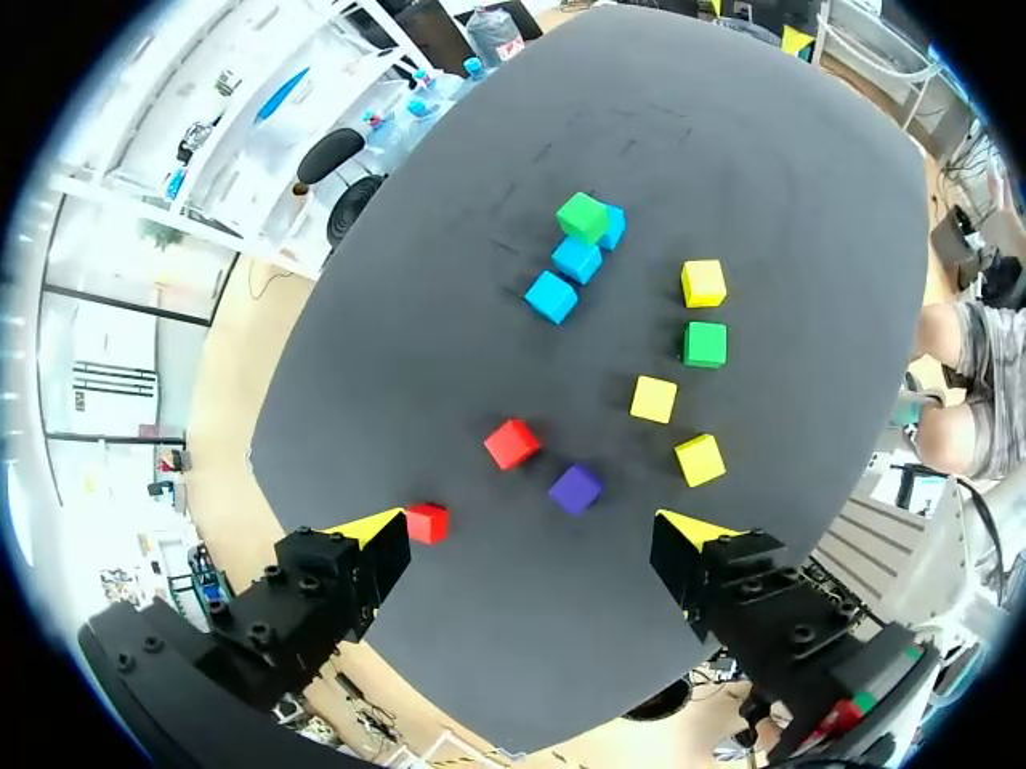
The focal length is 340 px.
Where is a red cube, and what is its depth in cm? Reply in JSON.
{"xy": [510, 444], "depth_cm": 27.0}
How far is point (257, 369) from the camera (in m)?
1.659
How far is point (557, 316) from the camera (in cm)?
27.9
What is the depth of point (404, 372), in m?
0.345
